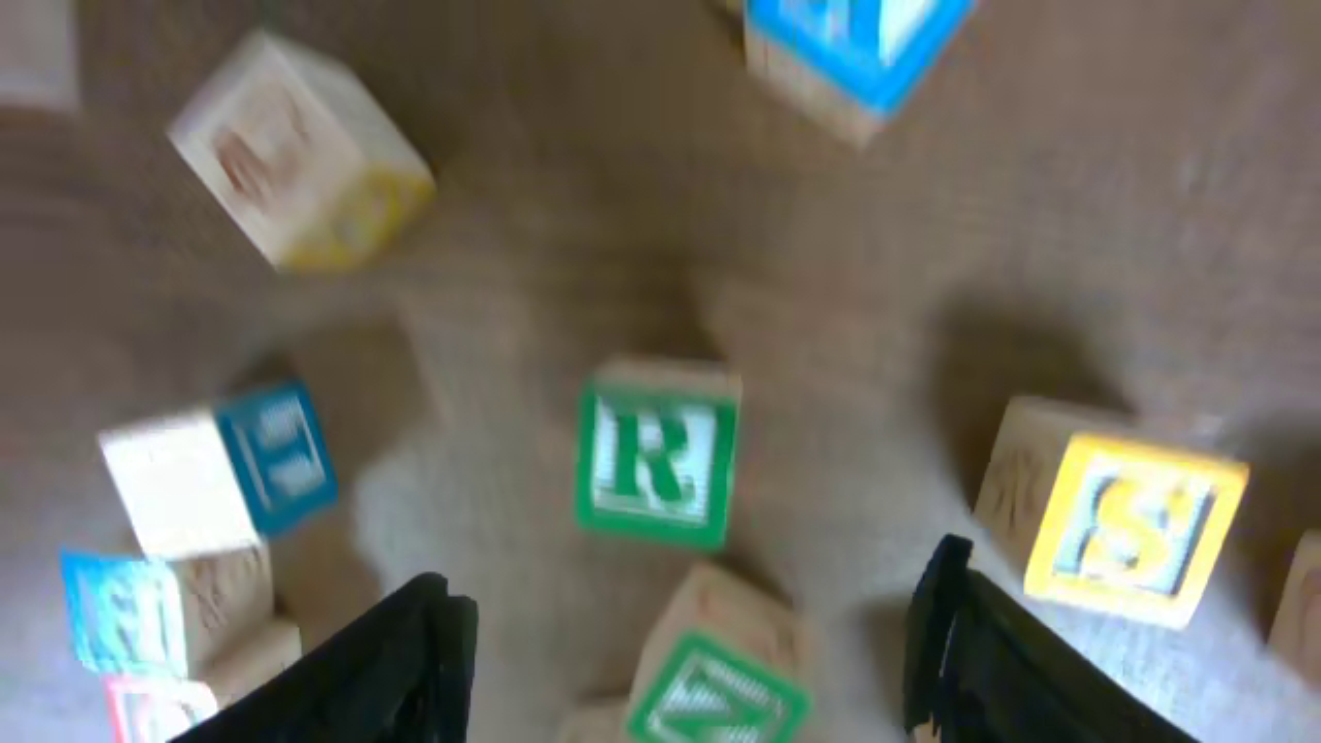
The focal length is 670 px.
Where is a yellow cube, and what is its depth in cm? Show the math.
Position in the image: (1107, 506)
Edge pixels: (1073, 603), (1132, 429)
Span in the image = √((1132 - 1073)² + (603 - 429)²) = 184 px
True span ≈ 3.3 cm
Depth = focal length × true span / span in the image = 670 × 3.3 / 184 = 12.0 cm
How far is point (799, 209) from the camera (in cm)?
14.6
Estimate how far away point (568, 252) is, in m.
0.155
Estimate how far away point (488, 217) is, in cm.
15.6
